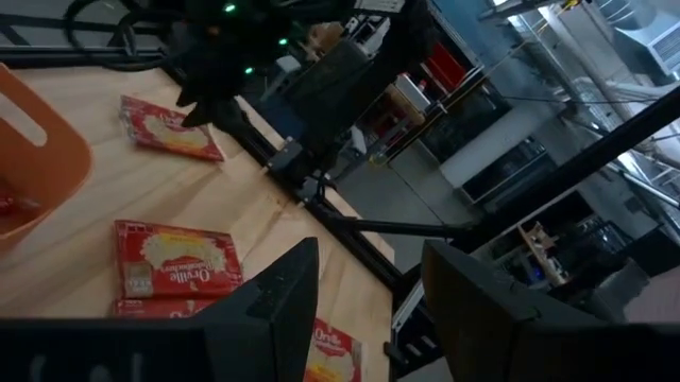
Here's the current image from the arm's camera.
When the popcorn bag at (177, 261) is dragged toward the photo's centre, which side of it leads, right or left?
=> right
Where should a highlight box go to cover the popcorn bag at (177, 261), right or left?
=> left
